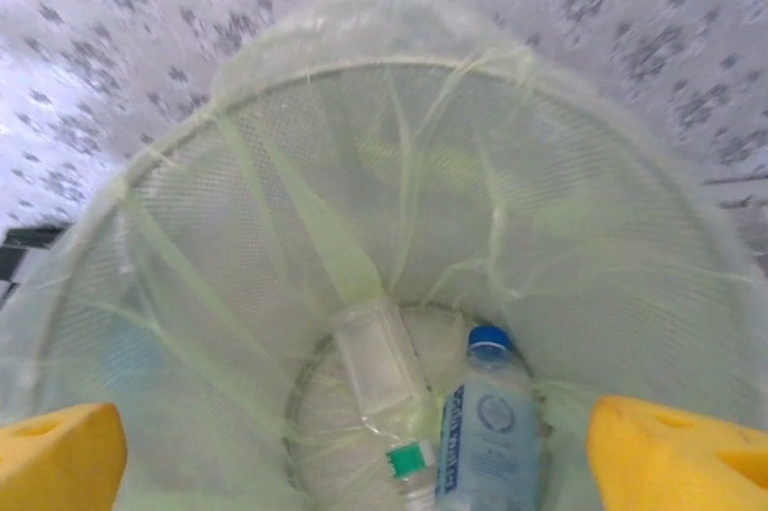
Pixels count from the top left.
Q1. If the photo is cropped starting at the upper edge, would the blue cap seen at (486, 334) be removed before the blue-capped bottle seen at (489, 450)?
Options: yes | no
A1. yes

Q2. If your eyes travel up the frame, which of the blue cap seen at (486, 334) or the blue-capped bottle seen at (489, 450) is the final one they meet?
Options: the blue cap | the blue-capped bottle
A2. the blue cap

